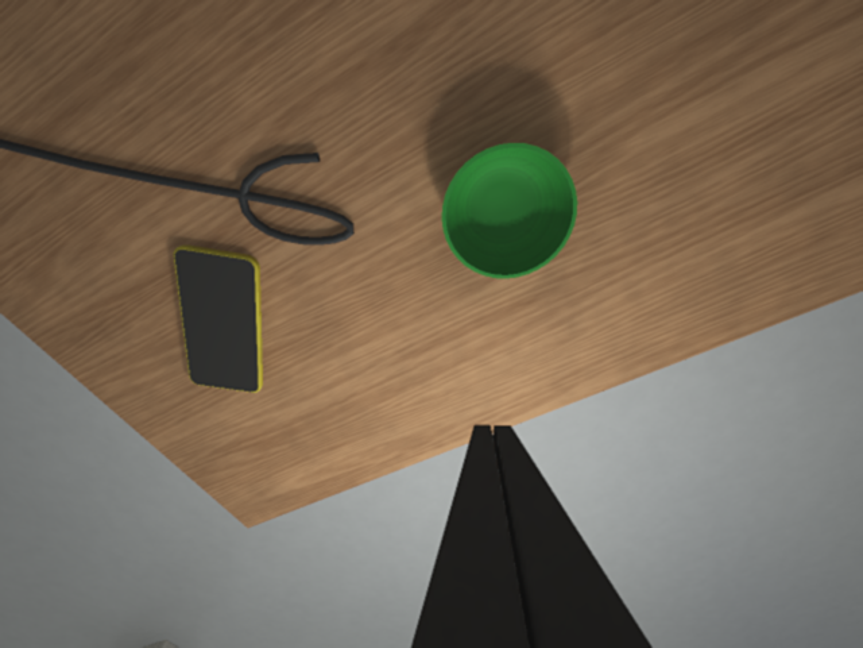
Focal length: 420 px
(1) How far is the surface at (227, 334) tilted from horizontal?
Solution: ~0°
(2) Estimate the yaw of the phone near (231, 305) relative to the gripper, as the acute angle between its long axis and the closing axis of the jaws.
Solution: ~81°
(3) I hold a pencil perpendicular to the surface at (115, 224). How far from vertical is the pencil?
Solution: ~0°
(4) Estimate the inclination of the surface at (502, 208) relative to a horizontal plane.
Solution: ~0°
